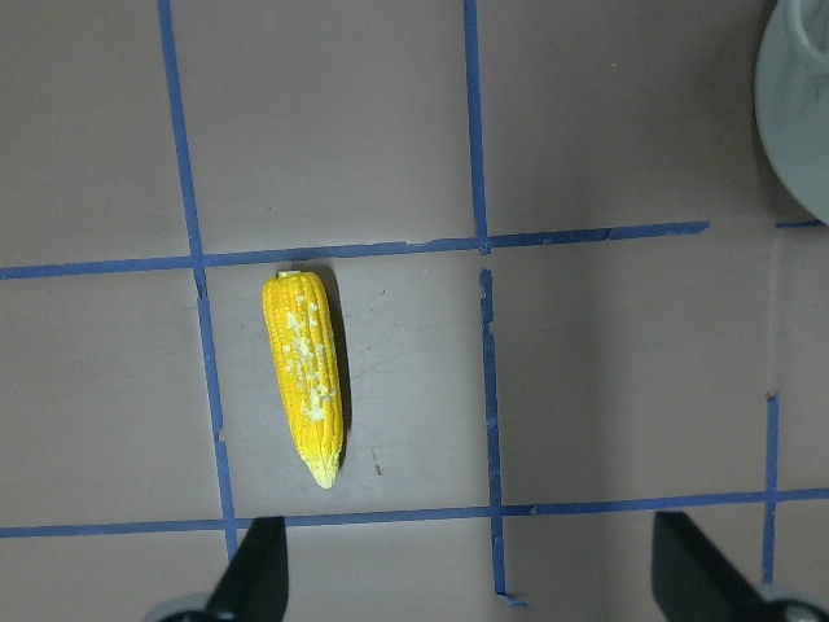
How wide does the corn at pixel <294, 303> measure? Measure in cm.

4.6cm

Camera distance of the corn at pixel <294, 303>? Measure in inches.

18.1in

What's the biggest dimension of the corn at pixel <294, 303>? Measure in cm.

18.2cm

